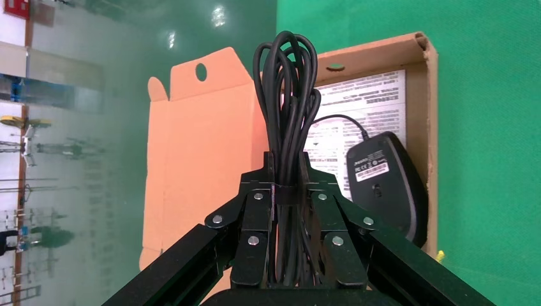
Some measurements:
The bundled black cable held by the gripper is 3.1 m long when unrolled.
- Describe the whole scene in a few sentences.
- A black gripper holds a bundled black cable in front of an open cardboard box on a green surface. Inside the box are a black device with a white label and a white sheet covered in printed text. Along the left side, a blurry background shows a glossy greenish surface with reflections and various objects at the far edge.
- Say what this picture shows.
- A black gripper is holding a bundle of black cable over an open cardboard box that contains a black device and a printed sheet.
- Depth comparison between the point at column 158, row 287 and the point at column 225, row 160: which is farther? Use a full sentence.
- The point at column 225, row 160 is the more distant one.
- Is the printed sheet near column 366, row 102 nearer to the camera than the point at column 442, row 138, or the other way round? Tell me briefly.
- The closer one is the point at column 442, row 138.
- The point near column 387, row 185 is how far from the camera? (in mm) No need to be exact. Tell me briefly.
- Depth: 221 millimeters.
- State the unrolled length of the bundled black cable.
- 3.1 m
